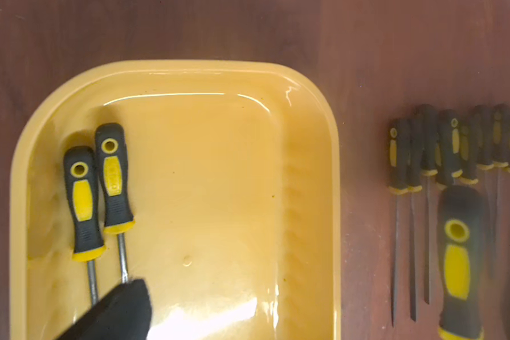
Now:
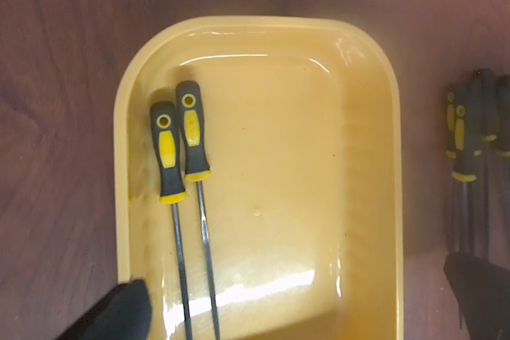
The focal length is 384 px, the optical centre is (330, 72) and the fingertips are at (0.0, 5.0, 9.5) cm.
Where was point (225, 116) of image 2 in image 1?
[153, 159]
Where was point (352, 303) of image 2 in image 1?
out of view
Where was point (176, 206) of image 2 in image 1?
[92, 262]
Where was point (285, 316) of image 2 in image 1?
out of view
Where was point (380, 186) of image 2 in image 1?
[318, 232]
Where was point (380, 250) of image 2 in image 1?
[318, 295]
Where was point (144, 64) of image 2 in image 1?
[58, 106]
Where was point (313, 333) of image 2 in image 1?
out of view
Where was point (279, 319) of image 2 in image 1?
out of view
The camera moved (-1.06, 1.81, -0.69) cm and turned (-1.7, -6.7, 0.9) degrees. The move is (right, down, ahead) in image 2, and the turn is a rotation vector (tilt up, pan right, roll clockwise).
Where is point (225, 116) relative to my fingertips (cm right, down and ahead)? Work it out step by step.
Same point in image 1: (153, 159)
Lens distortion: small, but non-square pixels can throw off triangulation
Estimated depth ≈ 27.0 cm
Right of the camera ≈ -7.4 cm
Down from the camera ≈ 2.9 cm
From the fingertips = (right, down, depth) - fingertips = (-7.4, 2.9, 27.0) - (0.0, 5.0, 9.5) = (-7.4, -2.1, 17.5) cm
If I closed now, would that point be between the fingertips? no
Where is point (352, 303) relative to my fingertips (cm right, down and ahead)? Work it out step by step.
Same point in image 1: out of view, so can't triangulate
Estimated depth ≈ 29.2 cm
Right of the camera ≈ 1.7 cm
Down from the camera ≈ 16.5 cm
From the fingertips = (right, down, depth) - fingertips = (1.7, 16.5, 29.2) - (0.0, 5.0, 9.5) = (1.7, 11.5, 19.7) cm
If I closed now, would that point be between the fingertips? no
